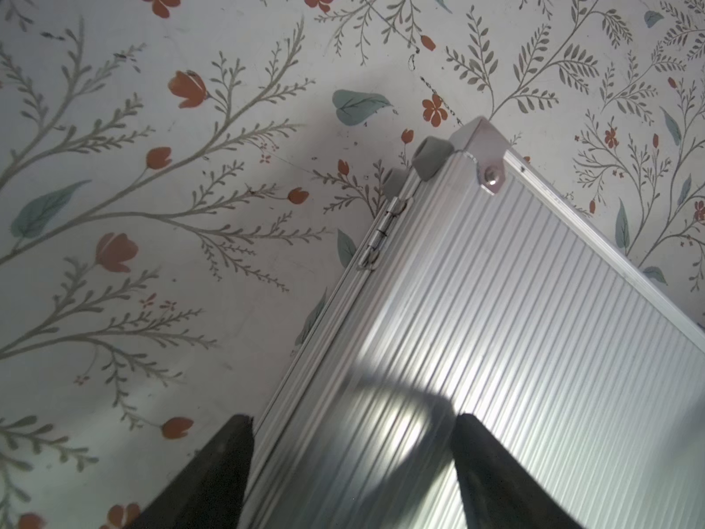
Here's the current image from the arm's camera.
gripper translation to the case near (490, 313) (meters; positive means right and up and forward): [0.045, 0.027, 0.021]
